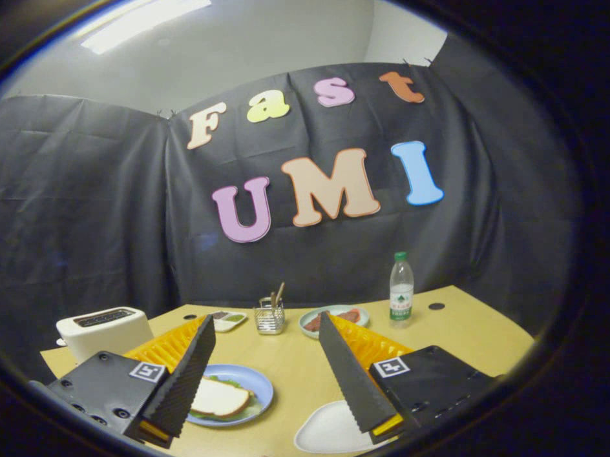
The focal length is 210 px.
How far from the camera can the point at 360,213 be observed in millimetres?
886

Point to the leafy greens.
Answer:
(232, 384)

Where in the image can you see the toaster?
[106, 330]

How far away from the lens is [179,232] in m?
1.073

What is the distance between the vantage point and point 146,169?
3.256 ft

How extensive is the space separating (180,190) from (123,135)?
61.8 centimetres

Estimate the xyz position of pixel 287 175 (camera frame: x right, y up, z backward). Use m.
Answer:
(-0.078, 0.291, -0.976)

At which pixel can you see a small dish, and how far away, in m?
(228, 321), 0.664 m

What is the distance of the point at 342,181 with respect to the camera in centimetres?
90.9

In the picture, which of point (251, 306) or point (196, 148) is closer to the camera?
point (251, 306)

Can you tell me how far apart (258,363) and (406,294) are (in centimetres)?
41.1

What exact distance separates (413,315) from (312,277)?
49.8 cm

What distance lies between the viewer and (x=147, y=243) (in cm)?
93.1

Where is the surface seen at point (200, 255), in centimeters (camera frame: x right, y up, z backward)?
(-57.4, -17.4, -106.4)

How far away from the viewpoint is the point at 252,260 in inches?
39.40

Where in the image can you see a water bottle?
[401, 288]

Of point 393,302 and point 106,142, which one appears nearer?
point 393,302

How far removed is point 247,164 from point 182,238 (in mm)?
608

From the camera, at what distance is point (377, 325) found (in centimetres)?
53.9

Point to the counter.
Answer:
[297, 369]

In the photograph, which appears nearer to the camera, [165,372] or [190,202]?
[165,372]

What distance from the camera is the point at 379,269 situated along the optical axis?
85.5 cm
